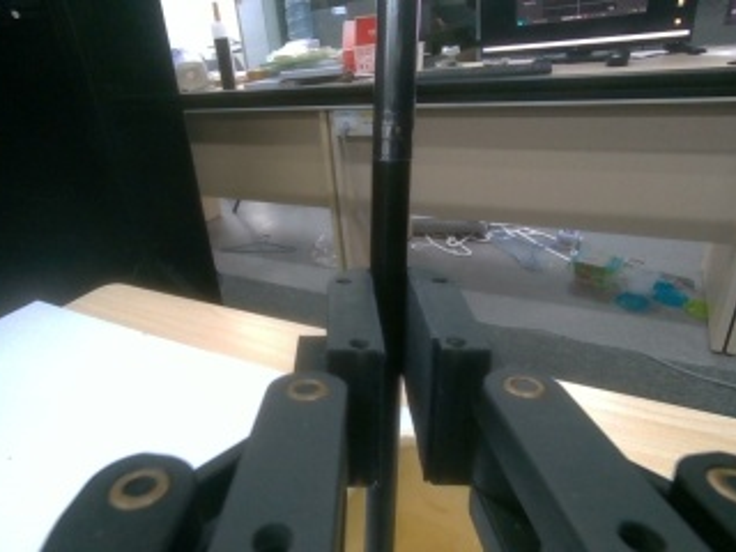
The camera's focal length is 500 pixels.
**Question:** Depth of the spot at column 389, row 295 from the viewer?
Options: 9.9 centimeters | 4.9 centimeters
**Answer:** 9.9 centimeters

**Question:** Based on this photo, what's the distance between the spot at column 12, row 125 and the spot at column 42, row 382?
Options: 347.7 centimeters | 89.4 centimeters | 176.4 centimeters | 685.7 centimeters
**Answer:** 89.4 centimeters

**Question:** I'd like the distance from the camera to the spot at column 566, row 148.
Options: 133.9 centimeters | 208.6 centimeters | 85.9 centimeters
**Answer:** 133.9 centimeters

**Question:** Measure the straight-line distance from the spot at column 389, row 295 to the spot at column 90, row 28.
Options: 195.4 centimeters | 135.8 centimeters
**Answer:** 135.8 centimeters

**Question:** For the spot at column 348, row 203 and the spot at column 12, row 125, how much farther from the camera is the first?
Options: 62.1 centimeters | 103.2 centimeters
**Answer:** 62.1 centimeters

